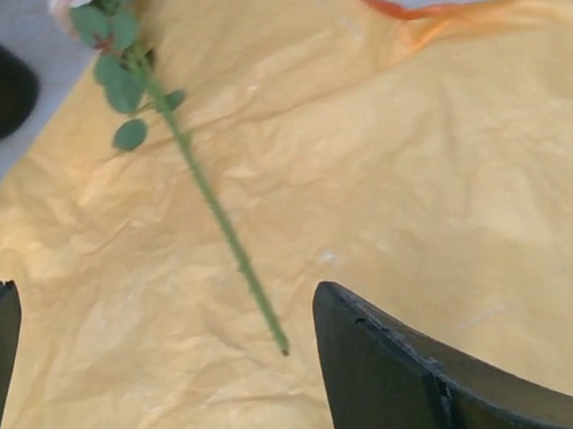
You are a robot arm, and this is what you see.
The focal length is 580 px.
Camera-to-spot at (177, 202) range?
It's roughly 427 mm from the lens.
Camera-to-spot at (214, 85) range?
It's roughly 463 mm from the lens.
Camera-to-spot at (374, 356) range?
It's roughly 109 mm from the lens.
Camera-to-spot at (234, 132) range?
It's roughly 434 mm from the lens.
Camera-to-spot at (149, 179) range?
It's roughly 446 mm from the lens.
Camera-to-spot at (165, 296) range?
It's roughly 396 mm from the lens.
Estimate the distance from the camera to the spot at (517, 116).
Looks like 348 mm.
